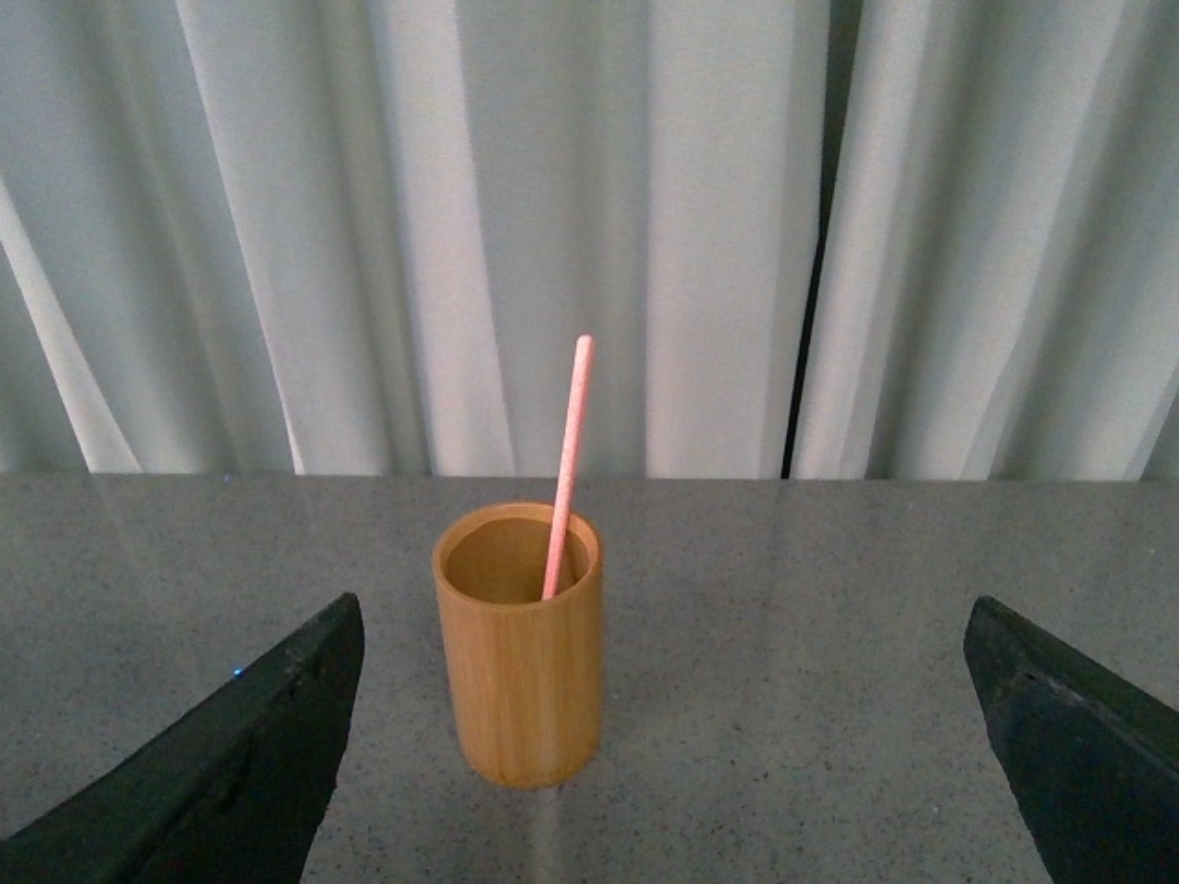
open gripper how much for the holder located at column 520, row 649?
Approximately 7.5 centimetres.
